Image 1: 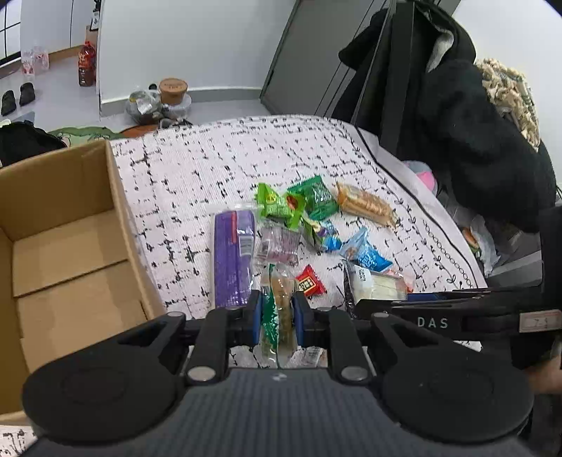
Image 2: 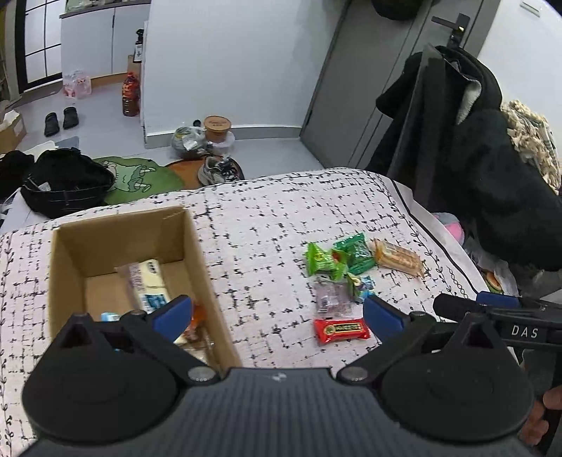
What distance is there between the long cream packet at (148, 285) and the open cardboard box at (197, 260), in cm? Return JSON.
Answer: {"estimate_cm": 7.3}
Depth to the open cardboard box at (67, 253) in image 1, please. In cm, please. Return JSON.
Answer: {"estimate_cm": 20.1}
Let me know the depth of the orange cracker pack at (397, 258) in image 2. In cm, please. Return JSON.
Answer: {"estimate_cm": 36.2}
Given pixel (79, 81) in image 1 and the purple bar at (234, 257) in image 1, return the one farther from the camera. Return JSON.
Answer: {"estimate": "pixel (79, 81) in image 1"}
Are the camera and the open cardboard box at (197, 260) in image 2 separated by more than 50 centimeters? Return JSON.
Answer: {"estimate": false}
